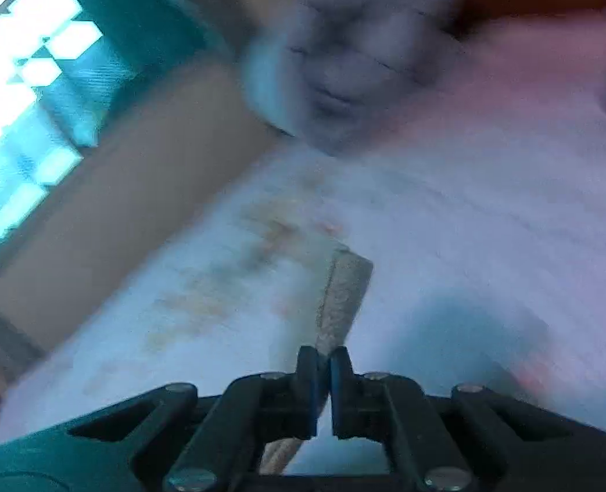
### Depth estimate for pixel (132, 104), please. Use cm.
roughly 173 centimeters

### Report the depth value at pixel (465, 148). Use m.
roughly 0.58 meters

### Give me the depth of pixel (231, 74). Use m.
roughly 1.73 meters

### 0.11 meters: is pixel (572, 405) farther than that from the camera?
yes

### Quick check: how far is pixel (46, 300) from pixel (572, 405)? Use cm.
roughly 205 centimeters

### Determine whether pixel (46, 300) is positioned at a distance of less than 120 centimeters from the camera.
no

